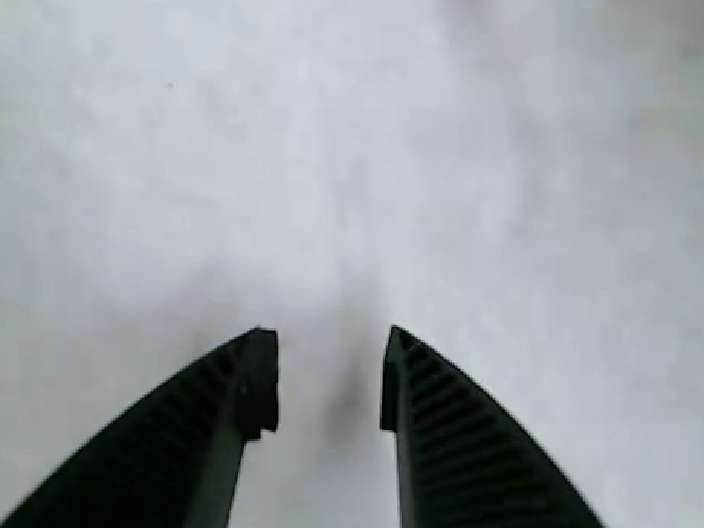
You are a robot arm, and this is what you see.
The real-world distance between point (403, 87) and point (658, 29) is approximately 1.9 inches.
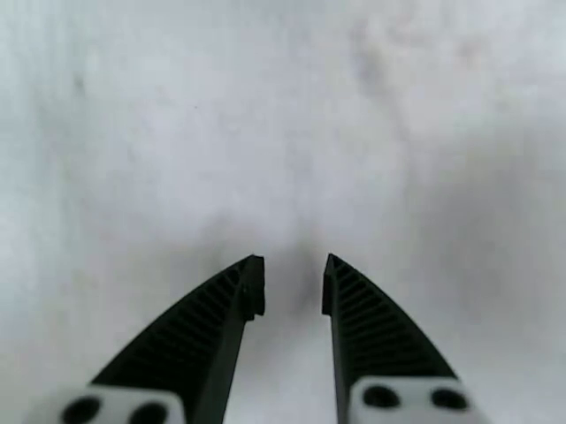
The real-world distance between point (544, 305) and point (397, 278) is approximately 1.7 inches.
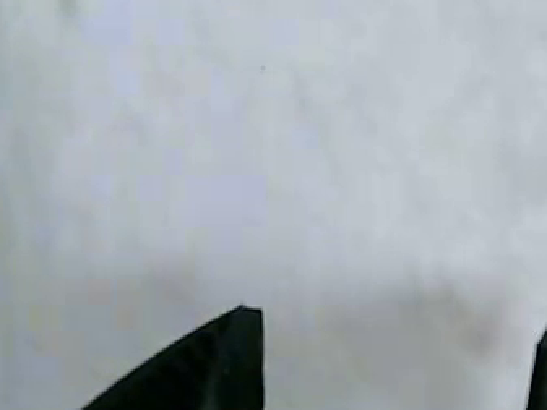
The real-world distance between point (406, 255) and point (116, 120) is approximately 2.6 inches.
